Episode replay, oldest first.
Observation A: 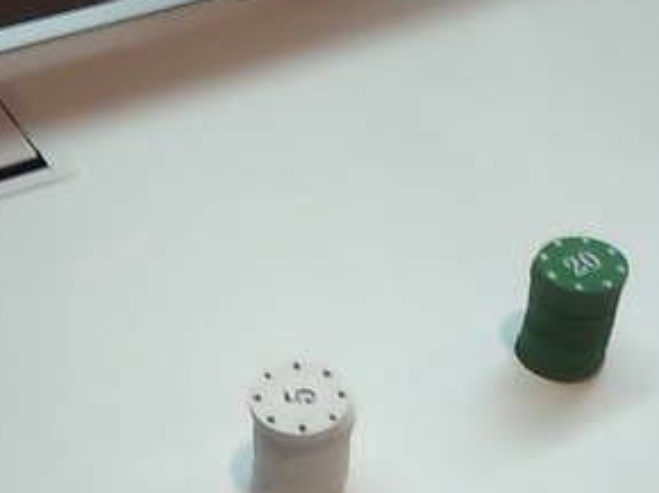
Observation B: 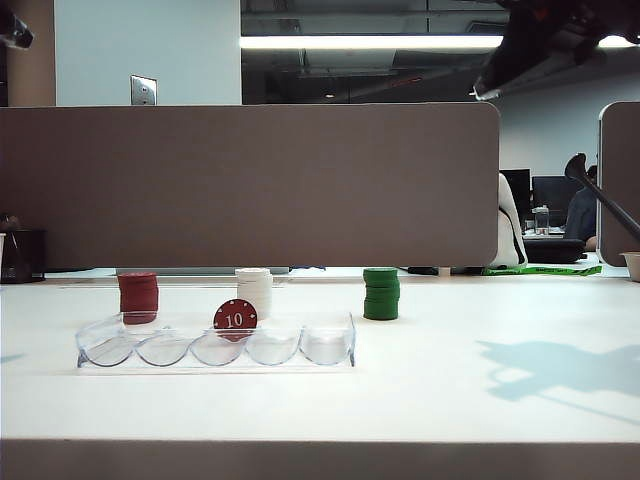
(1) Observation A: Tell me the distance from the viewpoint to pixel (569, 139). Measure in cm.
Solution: 62.5 cm.
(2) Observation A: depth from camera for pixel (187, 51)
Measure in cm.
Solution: Pixel (187, 51) sits about 69.8 cm away.
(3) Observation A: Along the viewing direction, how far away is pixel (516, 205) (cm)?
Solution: It's 57.3 cm away.
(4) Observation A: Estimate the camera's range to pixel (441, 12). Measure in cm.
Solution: 74.8 cm, roughly.
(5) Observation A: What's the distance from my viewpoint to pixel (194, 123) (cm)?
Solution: It's roughly 63.0 cm from the lens.
